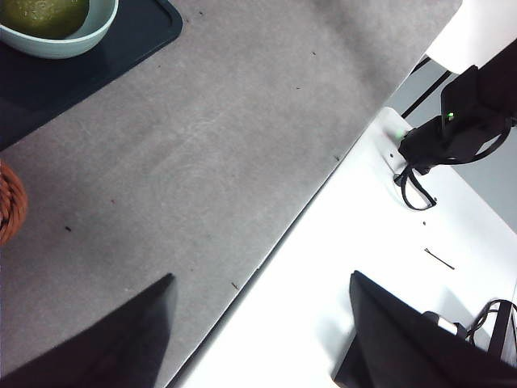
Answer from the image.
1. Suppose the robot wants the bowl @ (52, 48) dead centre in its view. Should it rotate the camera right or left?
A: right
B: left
B: left
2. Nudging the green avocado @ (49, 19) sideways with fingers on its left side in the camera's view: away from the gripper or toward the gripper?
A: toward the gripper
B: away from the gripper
A: toward the gripper
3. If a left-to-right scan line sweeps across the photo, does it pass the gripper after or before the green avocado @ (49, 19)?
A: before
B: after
B: after
